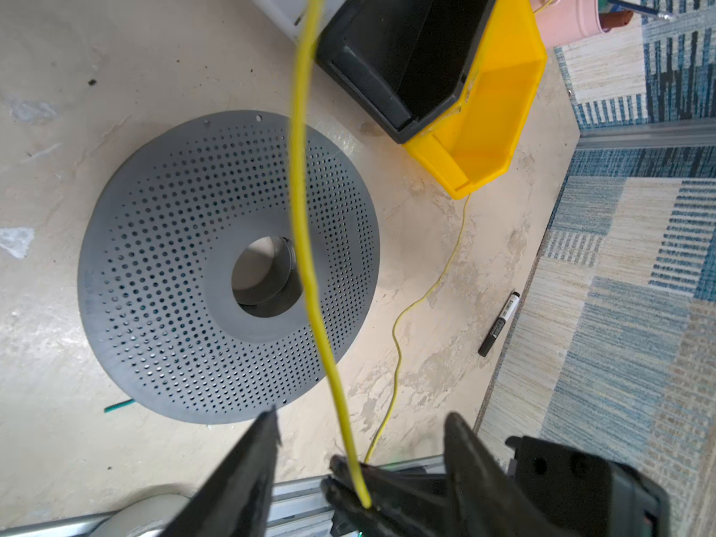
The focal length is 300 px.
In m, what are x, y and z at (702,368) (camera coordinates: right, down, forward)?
(0.566, 0.153, 0.492)

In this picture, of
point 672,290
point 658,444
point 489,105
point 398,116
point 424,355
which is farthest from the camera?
point 672,290

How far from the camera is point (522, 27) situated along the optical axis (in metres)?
0.319

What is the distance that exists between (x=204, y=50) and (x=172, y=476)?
0.324 m

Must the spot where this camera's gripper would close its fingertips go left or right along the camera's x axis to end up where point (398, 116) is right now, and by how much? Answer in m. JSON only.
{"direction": "right", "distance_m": 0.039}

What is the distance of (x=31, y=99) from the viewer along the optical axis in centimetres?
16.7

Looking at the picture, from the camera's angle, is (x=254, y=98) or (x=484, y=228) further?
(x=484, y=228)

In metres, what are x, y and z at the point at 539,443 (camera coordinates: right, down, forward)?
(0.080, 0.071, 0.133)

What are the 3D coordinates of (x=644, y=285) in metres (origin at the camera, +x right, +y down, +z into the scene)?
(0.550, 0.030, 0.571)

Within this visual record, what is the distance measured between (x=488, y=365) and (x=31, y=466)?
66.1 cm

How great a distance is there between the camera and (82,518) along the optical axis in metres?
0.234

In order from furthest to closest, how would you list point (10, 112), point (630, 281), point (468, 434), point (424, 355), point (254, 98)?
1. point (630, 281)
2. point (424, 355)
3. point (254, 98)
4. point (10, 112)
5. point (468, 434)

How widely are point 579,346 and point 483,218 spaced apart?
0.357 m

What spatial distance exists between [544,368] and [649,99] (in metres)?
0.538

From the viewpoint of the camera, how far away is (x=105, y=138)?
0.190m

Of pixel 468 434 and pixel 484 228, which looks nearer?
pixel 468 434

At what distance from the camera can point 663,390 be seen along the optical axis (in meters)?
0.516

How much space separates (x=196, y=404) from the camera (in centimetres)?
19.6

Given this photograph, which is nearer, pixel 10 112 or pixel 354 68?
pixel 10 112

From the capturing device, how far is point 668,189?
0.585 m

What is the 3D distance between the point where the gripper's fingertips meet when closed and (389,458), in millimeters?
446

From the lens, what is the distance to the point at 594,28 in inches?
13.32

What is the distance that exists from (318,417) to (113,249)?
28.1 cm

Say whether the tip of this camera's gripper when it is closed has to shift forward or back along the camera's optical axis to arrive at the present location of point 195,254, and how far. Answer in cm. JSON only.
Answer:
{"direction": "forward", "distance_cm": 8.1}

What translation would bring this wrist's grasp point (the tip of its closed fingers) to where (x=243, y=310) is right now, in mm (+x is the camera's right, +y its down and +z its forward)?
(-77, -22, 109)

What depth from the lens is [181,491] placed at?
0.911ft

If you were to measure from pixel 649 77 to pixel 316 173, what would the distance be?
69.5 cm
